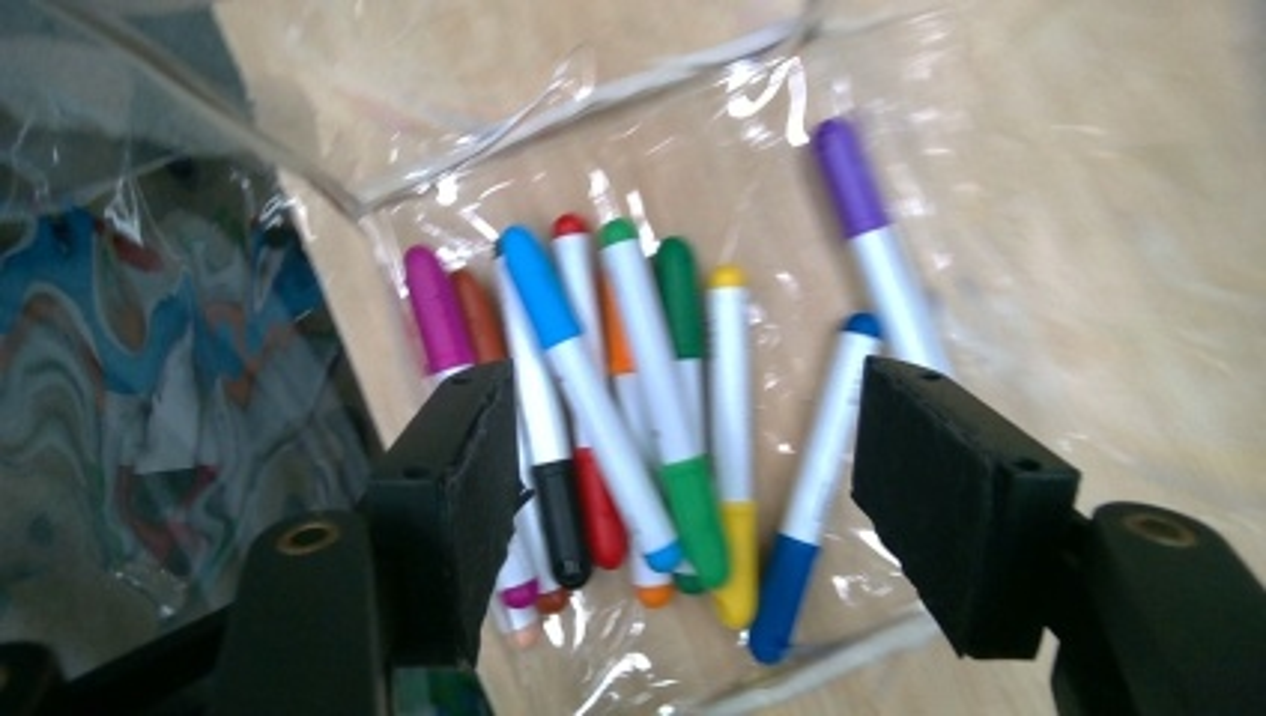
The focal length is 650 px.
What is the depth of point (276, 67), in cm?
26.4
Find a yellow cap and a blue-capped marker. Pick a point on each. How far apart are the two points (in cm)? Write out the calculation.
Yellow cap: pixel (736, 592), depth: about 23.8 cm
Blue-capped marker: pixel (556, 326), depth: about 23.7 cm
Offset in the image plane: about 11.8 cm
Depth offset = 23.8 - 23.7 = 0.1 cm
Distance = sqrt(offset in the image plane^2 + depth offset^2) = sqrt(11.8^2 + 0.1^2) = 11.8 cm
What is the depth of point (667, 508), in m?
0.24
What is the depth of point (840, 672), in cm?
24.6
